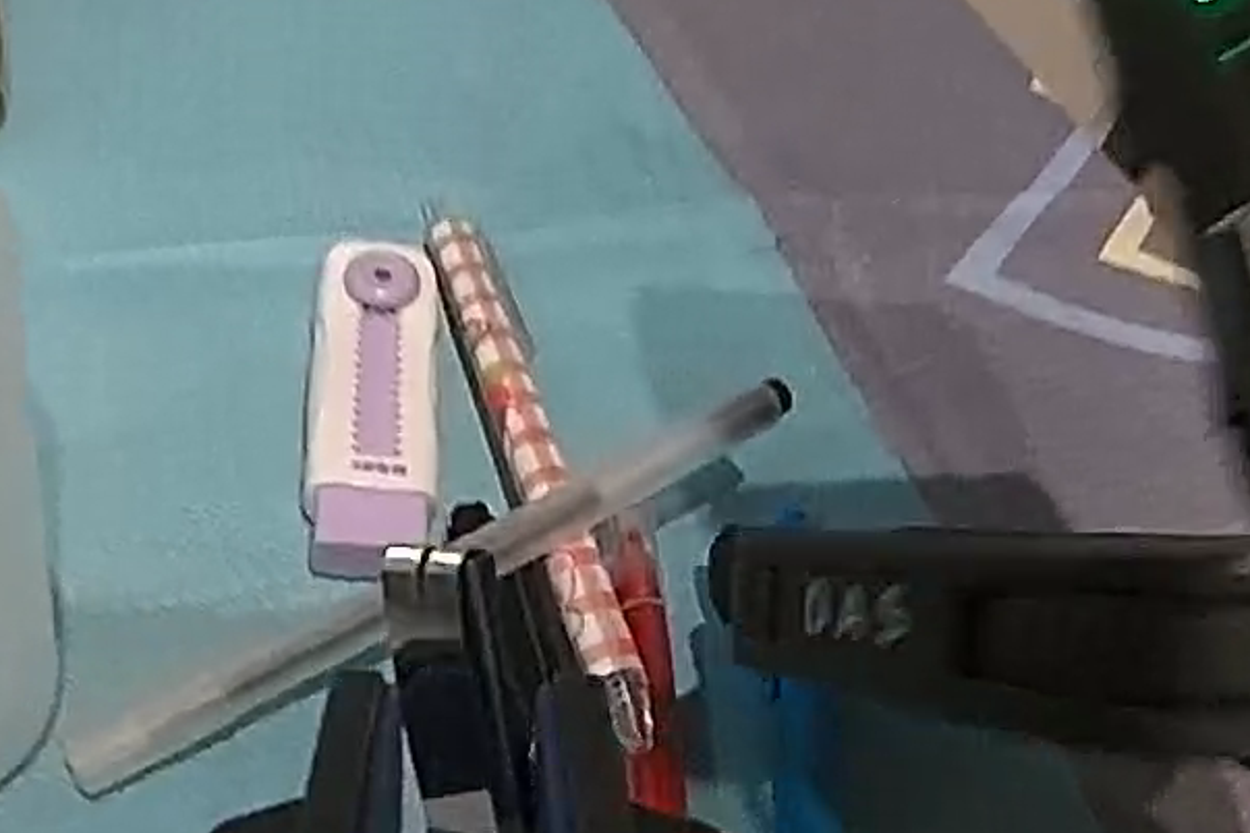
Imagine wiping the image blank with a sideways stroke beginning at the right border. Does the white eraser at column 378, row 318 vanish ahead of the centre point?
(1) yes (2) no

2

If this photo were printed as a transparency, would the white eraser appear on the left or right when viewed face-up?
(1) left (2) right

1

